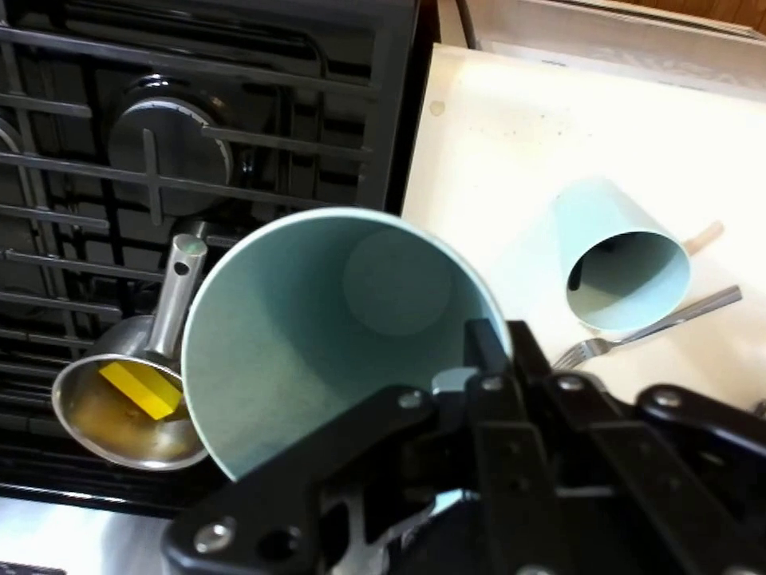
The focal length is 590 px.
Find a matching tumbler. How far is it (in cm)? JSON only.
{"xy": [620, 263], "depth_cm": 49.5}
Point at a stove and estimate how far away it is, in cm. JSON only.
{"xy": [392, 97], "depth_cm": 45.1}
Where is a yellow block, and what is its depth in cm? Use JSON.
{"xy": [141, 388], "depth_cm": 58.7}
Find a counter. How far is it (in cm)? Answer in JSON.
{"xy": [499, 152], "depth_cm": 50.2}
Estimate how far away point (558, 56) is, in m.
0.628
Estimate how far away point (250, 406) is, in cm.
19.1
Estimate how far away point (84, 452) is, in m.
0.709
